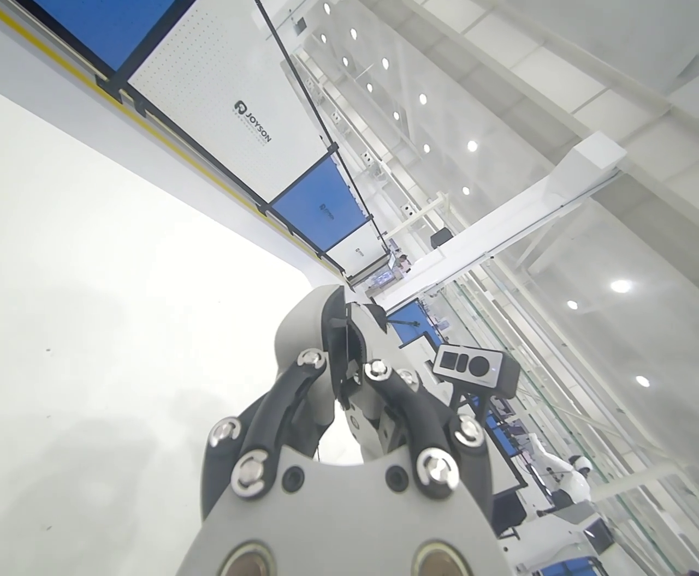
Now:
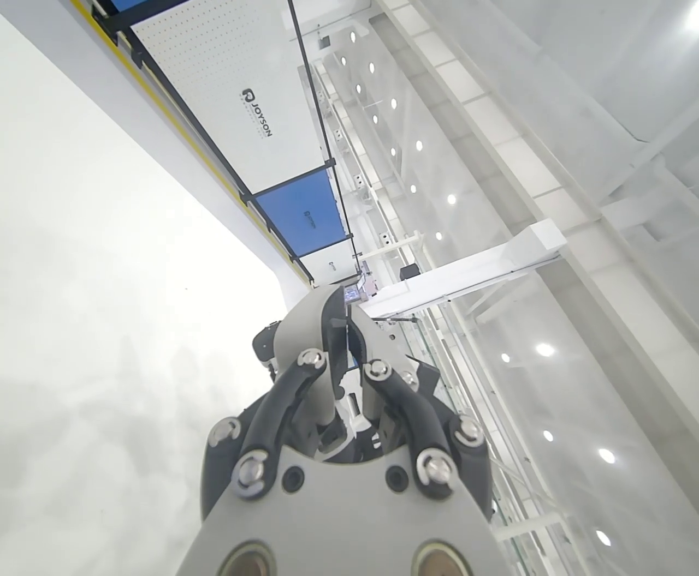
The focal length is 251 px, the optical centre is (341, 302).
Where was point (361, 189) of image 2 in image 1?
[371, 166]
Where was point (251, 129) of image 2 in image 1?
[251, 139]
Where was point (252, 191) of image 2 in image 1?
[267, 200]
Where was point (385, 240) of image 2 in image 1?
[408, 211]
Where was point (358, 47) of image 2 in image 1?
[335, 17]
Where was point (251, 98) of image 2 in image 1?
[244, 109]
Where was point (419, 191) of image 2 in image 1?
[434, 149]
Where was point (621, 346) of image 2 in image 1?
out of view
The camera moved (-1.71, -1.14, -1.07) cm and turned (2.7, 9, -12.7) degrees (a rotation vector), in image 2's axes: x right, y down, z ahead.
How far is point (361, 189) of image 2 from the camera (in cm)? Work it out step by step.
In image 1: (371, 166)
Lens distortion: small
Corrected for the turn = (371, 166) rotated by (-2.7, -9, 12.7) degrees = (358, 188)
Parallax in x = 358 - 361 = -3 px, too small to triangulate
Depth by eye ≈ 697.1 cm
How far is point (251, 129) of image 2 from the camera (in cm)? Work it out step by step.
In image 1: (251, 139)
Lens distortion: small
Corrected for the turn = (251, 139) rotated by (-2.7, -9, 12.7) degrees = (247, 126)
Parallax in x = 247 - 251 = -4 px, too small to triangulate
Depth by eye ≈ 223.5 cm
